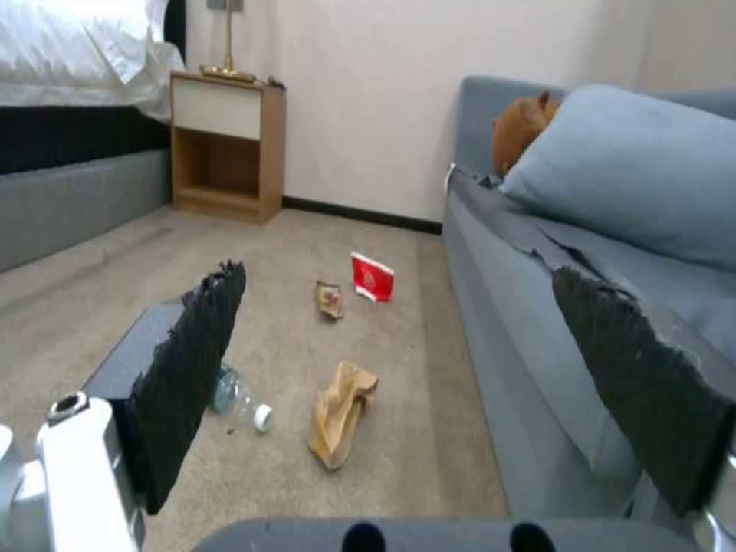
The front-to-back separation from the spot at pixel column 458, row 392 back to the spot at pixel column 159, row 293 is 16.8 cm.
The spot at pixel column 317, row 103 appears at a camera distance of 182.7 cm.
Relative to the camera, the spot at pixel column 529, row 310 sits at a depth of 53.6 cm.
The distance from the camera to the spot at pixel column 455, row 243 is 131.9 cm.
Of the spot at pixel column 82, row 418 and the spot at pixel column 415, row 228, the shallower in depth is the spot at pixel column 82, row 418.
